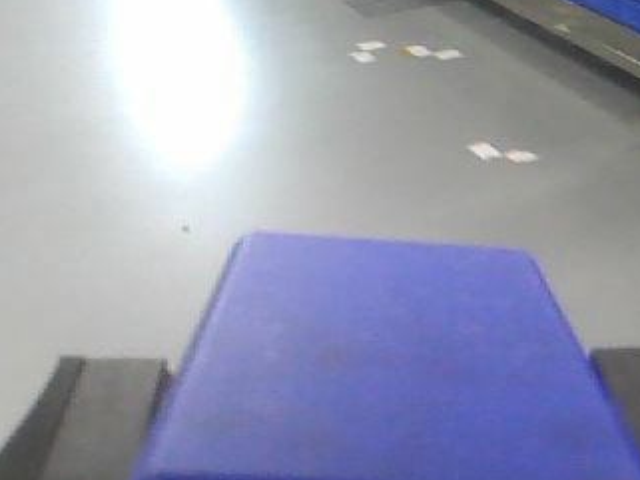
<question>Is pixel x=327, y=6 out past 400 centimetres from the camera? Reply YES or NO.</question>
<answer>NO</answer>
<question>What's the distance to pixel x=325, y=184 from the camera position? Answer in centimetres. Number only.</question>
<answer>205.1</answer>
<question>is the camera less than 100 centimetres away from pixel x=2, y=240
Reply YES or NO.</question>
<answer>NO</answer>
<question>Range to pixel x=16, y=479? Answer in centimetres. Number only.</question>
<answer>9.6</answer>
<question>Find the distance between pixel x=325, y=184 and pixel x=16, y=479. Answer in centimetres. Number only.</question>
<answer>196.1</answer>
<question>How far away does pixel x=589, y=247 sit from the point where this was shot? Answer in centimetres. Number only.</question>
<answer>182.4</answer>
